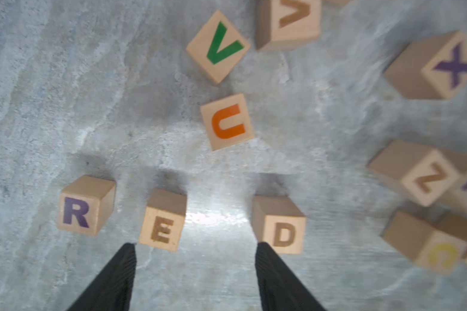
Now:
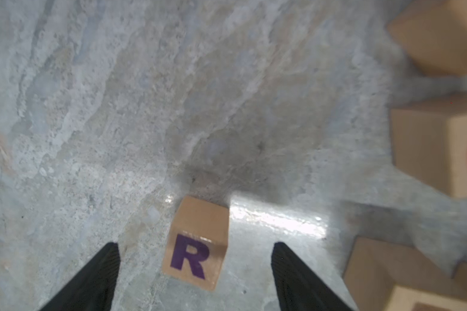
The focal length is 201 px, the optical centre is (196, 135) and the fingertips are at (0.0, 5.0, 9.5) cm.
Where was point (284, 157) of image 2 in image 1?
[146, 140]
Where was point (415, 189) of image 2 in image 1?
[224, 153]
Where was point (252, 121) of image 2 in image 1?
[122, 117]
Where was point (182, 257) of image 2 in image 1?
[70, 214]
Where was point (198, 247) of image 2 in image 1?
[80, 204]
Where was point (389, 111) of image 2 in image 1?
[199, 106]
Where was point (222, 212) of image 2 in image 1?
[107, 182]
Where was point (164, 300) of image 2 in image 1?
[76, 265]
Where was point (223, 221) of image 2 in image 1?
[105, 187]
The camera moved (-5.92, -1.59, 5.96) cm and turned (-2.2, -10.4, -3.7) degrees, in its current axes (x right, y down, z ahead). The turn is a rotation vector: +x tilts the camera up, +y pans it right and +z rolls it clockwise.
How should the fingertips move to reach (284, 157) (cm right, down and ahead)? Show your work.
Match in image 1: (146, 140)
Lens distortion: small
Corrected for the turn = (146, 140) rotated by (2.2, 10.4, 3.7) degrees = (183, 130)
Parallax in x = 183 - 284 = -101 px
Pixels from centre = 183 - 196 = -13 px
Depth = (focal length · move right - pixels from centre · move ahead) / parallax = (201 · (-5.92) - (-13) · 5.96) / (-101) = (-1189.92 - (-77.48)) / (-101) = -1112.44 / (-101) = 11.0 cm
Right of the camera = (x - centre x) · depth / focal length = (284 - 196) · 11.0 / 201 = 4.8 cm
Down from the camera = (y - centre y) · depth / focal length = (157 - 135) · 11.0 / 201 = 1.2 cm
From the fingertips = (right, down, depth) - fingertips = (4.8, 1.2, 11.0) - (0.0, 5.0, 9.5) = (4.8, -3.8, 1.5) cm
If I closed now, would that point be between the fingertips? no
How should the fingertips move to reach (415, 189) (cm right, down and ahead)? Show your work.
Match in image 1: (224, 153)
Lens distortion: small
Corrected for the turn = (224, 153) rotated by (2.2, 10.4, 3.7) degrees = (261, 149)
Parallax in x = 261 - 415 = -154 px
Pixels from centre = 261 - 196 = 65 px
Depth = (focal length · move right - pixels from centre · move ahead) / parallax = (201 · (-5.92) - 65 · 5.96) / (-154) = (-1189.92 - 387.4) / (-154) = -1577.32 / (-154) = 10.2 cm
Right of the camera ≈ 11.1 cm
Down from the camera ≈ 2.6 cm
From the fingertips = (right, down, depth) - fingertips = (11.1, 2.6, 10.2) - (0.0, 5.0, 9.5) = (11.1, -2.4, 0.7) cm
If I closed now, would that point be between the fingertips? no
